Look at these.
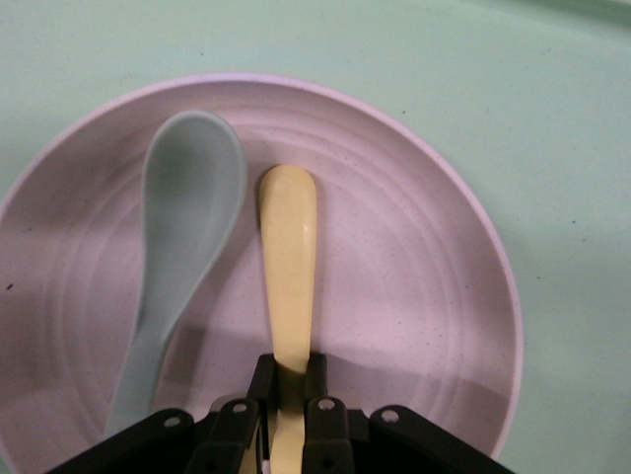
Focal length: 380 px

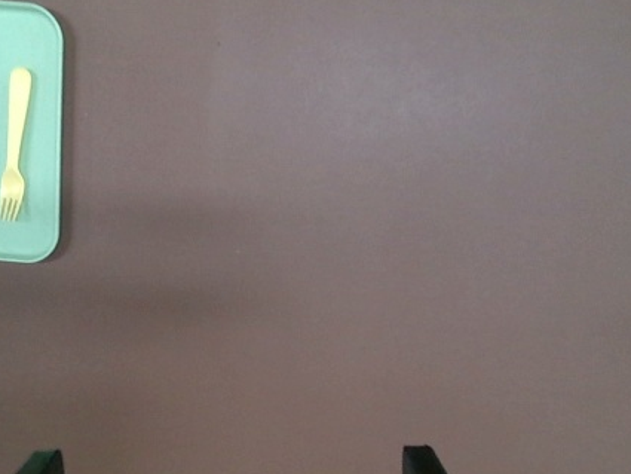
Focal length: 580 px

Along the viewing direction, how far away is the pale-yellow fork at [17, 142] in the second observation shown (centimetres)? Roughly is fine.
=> approx. 58 centimetres
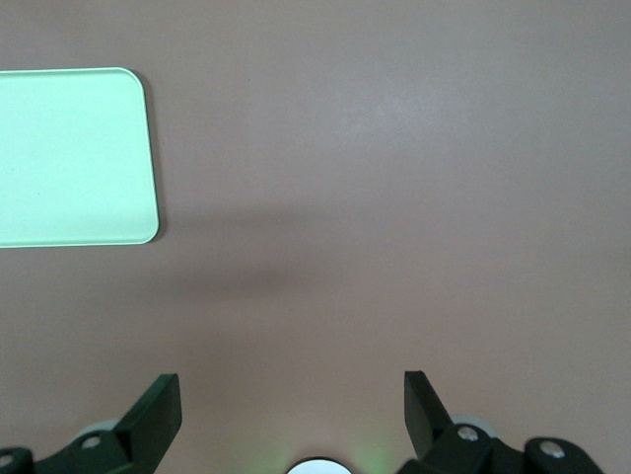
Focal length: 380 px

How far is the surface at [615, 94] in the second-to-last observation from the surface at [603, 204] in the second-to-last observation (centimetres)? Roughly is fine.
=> approx. 11 centimetres
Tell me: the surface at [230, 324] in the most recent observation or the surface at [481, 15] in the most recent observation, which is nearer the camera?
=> the surface at [481, 15] in the most recent observation
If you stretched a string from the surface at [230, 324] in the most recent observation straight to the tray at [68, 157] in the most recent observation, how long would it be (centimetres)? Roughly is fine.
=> approx. 37 centimetres
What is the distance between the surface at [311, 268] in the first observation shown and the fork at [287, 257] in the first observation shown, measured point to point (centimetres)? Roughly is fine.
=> approx. 1 centimetre
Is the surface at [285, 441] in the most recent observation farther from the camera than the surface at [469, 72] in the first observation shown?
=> yes
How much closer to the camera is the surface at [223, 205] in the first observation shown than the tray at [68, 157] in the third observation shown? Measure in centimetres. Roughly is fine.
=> 45 centimetres
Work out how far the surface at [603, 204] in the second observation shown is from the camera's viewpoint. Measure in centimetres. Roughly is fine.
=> approx. 63 centimetres
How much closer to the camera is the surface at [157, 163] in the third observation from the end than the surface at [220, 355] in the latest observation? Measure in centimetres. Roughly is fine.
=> 52 centimetres
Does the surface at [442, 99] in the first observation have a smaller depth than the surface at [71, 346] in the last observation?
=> yes
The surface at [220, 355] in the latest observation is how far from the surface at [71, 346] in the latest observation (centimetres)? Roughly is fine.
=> approx. 26 centimetres
